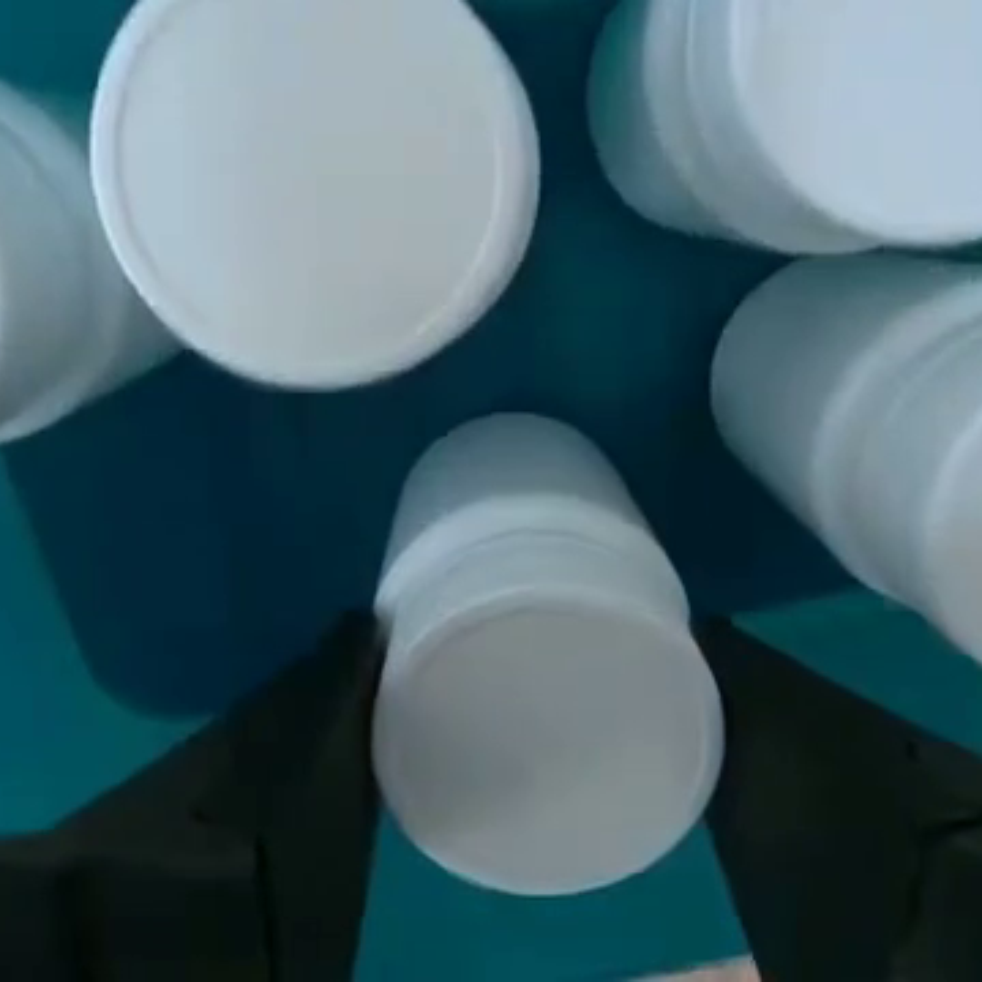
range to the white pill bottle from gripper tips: 1.0 in
